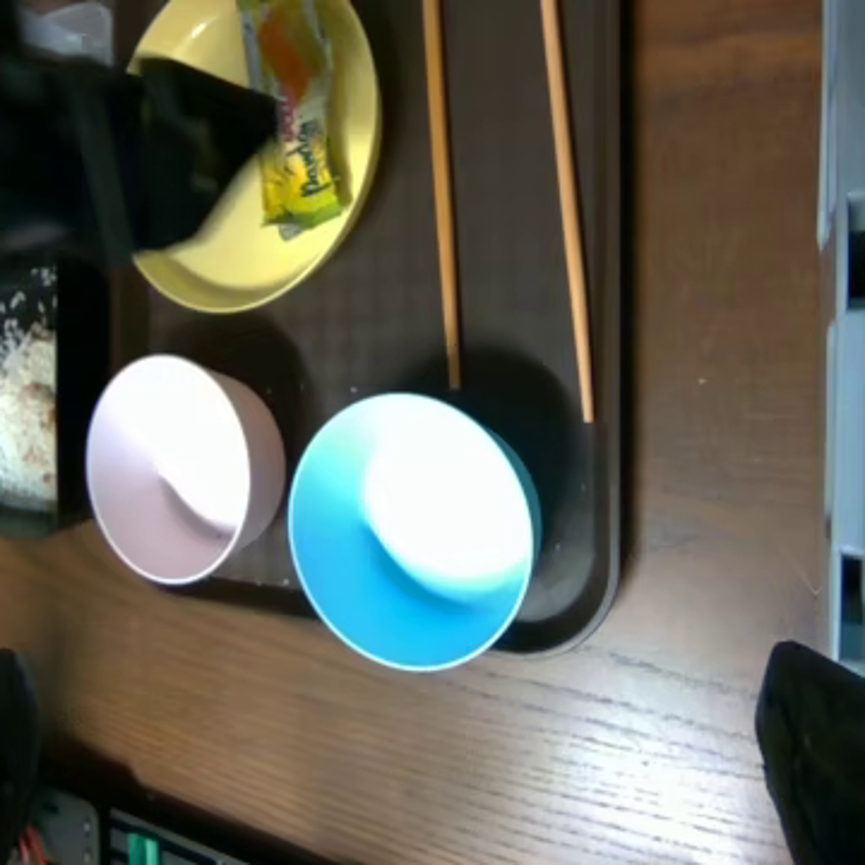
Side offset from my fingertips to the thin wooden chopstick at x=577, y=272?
3.2 inches to the right
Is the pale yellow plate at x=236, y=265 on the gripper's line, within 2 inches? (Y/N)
N
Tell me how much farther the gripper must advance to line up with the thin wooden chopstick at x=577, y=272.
Roughly 10.3 inches
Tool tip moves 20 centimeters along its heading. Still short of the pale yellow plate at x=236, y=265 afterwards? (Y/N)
Y
